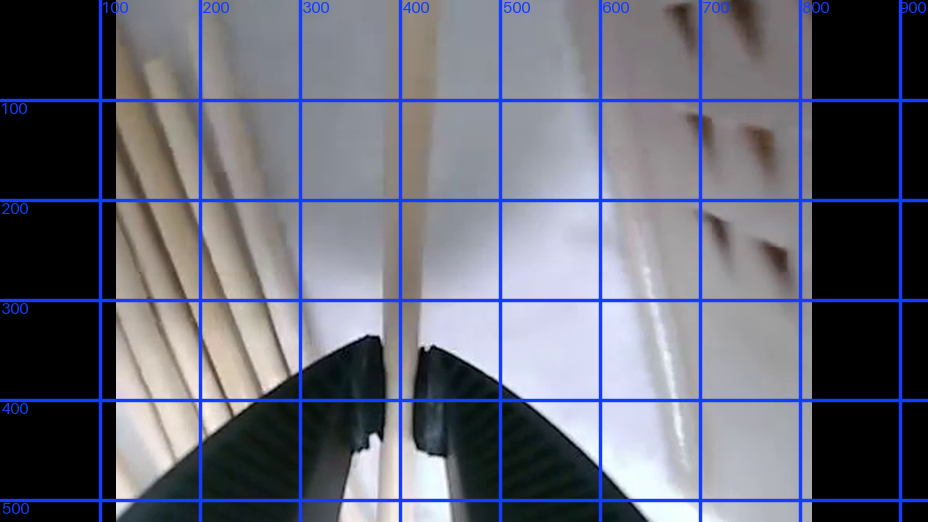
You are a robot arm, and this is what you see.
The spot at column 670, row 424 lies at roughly 160 mm from the camera.
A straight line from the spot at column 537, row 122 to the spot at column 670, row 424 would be 74 mm long.
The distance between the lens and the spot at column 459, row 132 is 133 mm.
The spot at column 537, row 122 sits 135 mm from the camera.
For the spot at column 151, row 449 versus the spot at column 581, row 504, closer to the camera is the spot at column 581, row 504.
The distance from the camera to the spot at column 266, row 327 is 139 mm.
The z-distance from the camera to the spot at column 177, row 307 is 136 mm.
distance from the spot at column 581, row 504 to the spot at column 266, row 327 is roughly 75 mm
